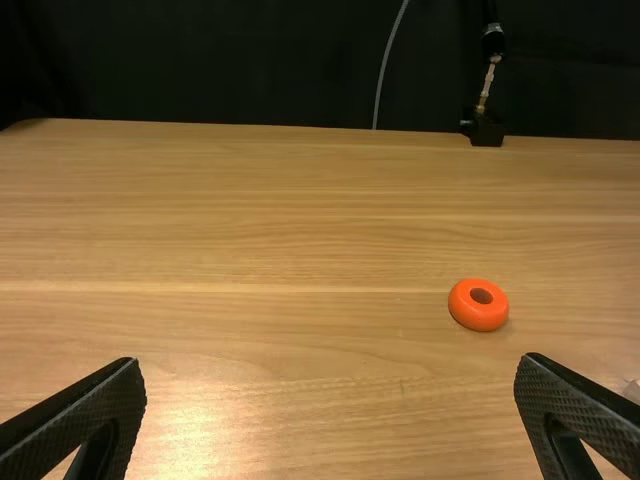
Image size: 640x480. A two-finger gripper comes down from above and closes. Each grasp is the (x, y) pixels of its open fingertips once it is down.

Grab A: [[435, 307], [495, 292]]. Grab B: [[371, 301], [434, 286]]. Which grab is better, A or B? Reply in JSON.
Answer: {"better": "A", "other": "misses"}

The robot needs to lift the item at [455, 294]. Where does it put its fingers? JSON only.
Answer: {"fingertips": [[434, 293], [519, 329]]}

